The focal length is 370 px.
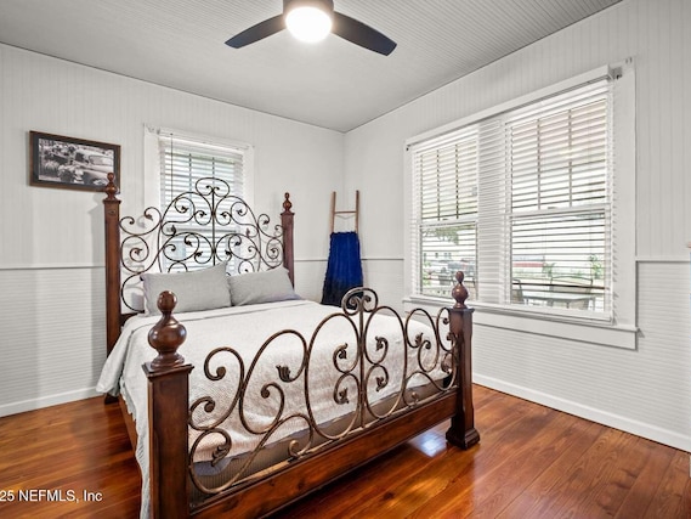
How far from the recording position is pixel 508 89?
9.22 feet

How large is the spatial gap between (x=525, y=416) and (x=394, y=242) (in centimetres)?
201

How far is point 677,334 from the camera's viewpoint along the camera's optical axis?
2.01m

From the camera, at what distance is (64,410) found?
2.74 m

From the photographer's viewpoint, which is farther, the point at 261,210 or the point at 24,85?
the point at 261,210

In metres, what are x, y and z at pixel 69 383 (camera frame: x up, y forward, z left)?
(-0.95, 2.91, 2.11)

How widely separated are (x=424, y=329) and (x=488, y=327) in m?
1.17

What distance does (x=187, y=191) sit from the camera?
3449 mm

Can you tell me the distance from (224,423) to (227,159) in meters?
2.94

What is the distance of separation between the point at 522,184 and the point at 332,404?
84.5 inches

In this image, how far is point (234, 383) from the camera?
1.39 meters

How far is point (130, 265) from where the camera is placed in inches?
124

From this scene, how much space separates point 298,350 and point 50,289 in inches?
93.0

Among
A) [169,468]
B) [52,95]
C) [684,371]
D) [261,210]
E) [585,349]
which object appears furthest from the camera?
[261,210]

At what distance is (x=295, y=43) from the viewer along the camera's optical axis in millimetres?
2663

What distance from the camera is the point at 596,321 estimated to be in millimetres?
2307

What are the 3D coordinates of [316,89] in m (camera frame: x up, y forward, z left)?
(1.55, 3.38, 0.26)

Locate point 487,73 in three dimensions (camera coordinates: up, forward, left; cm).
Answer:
(151, 295, -116)

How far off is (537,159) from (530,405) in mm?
1781

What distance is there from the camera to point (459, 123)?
311 centimetres

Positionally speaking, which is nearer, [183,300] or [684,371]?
[684,371]

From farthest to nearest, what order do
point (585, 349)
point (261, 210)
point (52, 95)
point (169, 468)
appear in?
point (261, 210) → point (52, 95) → point (585, 349) → point (169, 468)

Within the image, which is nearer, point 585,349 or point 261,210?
point 585,349
